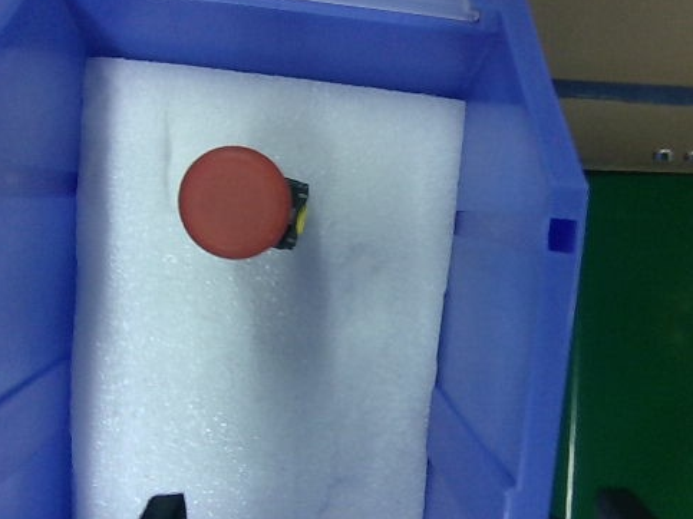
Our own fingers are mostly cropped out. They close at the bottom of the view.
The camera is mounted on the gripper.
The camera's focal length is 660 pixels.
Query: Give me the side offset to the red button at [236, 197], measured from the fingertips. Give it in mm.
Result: left 45
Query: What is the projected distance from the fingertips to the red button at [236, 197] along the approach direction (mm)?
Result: 71
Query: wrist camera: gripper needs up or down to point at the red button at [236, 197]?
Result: up
